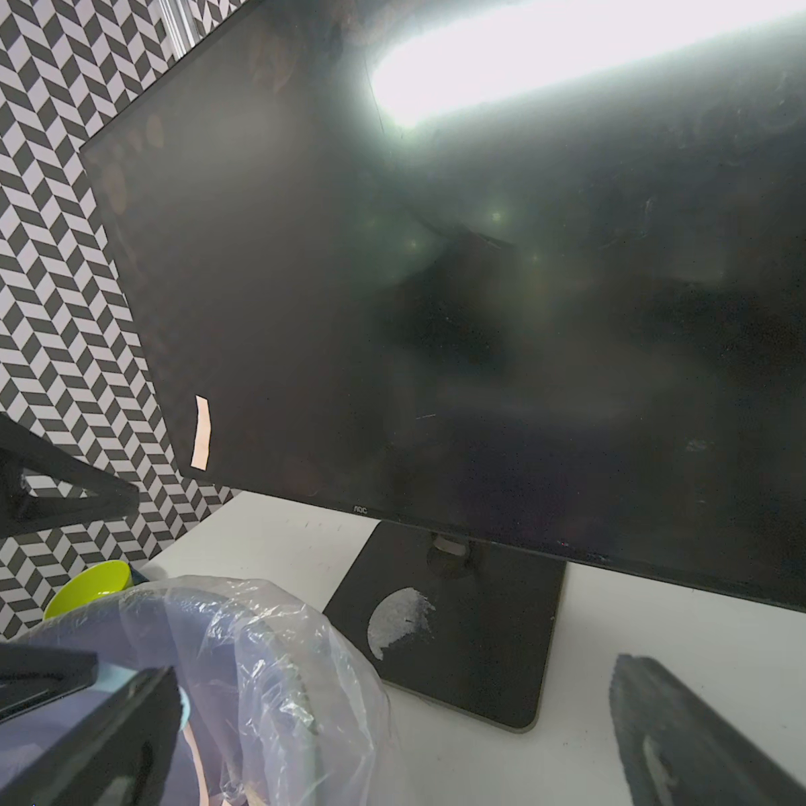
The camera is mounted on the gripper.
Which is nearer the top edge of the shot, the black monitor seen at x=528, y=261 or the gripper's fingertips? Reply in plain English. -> The black monitor seen at x=528, y=261 is closer to the top edge than the gripper's fingertips.
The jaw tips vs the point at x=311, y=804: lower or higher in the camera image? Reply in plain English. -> The jaw tips are higher in the camera image.
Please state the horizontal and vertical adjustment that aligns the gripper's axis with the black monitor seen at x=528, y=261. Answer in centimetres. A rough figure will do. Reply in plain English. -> The sideways and vertical offset from the gripper's axis to the black monitor seen at x=528, y=261 is 9 centimetres right and 5 centimetres up.
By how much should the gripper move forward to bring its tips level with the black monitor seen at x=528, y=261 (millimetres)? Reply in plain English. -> Along where the gripper points, the separation between its tips and the black monitor seen at x=528, y=261 is 186 millimetres.
